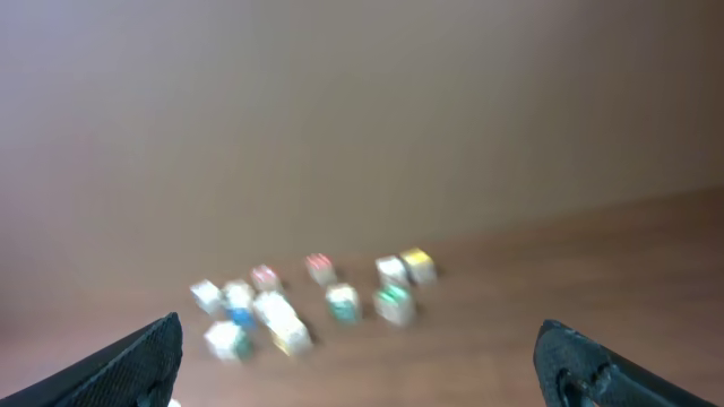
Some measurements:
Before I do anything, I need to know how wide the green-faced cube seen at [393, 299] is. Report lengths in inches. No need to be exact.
2
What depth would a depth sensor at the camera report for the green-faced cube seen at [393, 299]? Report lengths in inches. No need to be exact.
17
